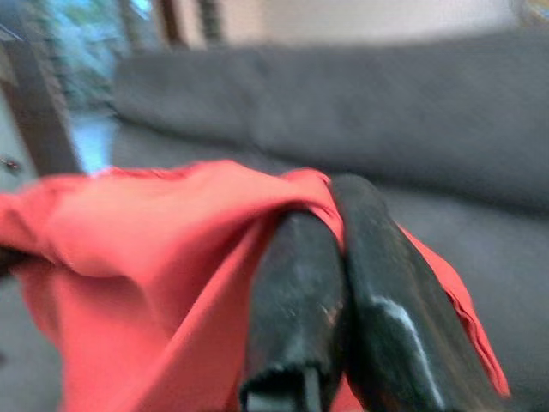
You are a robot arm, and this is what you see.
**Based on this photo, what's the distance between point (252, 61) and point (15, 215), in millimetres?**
Somewhere around 582 millimetres.

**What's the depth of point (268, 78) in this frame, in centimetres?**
I'd estimate 62.0 centimetres.

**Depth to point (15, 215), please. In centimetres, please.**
16.7 centimetres.

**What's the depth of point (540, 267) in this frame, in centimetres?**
It's 37.9 centimetres away.

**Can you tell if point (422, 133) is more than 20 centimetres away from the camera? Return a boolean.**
true

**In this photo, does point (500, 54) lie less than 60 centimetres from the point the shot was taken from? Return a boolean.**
true

